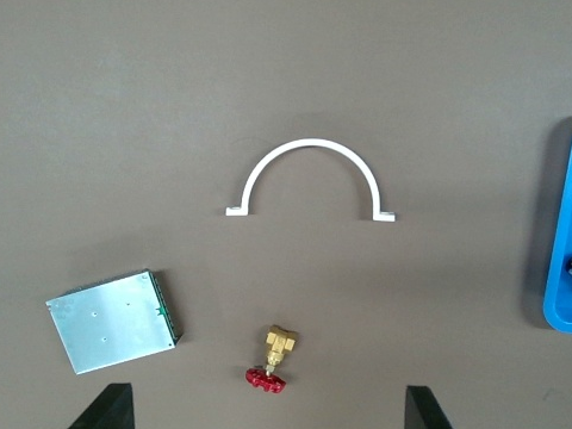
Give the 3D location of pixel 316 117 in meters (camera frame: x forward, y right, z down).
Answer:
(0.548, 0.036, -0.114)

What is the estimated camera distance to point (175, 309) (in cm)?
58.2

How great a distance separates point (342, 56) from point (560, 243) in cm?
33.4

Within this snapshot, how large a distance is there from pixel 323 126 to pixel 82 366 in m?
0.408

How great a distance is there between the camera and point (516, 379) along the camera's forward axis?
0.583m

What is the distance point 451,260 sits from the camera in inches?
22.25

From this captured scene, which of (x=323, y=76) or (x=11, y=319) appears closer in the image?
(x=323, y=76)

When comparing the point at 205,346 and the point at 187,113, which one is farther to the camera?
the point at 205,346

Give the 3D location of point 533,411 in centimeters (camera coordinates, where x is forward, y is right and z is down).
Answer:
(58.8, 32.8, 26.1)

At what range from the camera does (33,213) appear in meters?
0.571

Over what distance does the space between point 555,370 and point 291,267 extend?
0.372 m

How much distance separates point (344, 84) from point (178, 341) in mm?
377

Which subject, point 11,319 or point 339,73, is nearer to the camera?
point 339,73

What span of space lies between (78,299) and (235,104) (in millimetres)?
296

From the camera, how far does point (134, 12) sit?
1.769ft

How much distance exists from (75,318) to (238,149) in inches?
11.01

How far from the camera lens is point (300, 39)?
53.8 centimetres

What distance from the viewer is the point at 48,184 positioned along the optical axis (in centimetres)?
56.7

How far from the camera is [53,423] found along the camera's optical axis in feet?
1.988

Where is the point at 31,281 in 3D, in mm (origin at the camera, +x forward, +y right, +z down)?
(582, -320, 85)

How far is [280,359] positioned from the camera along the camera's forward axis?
1.841ft
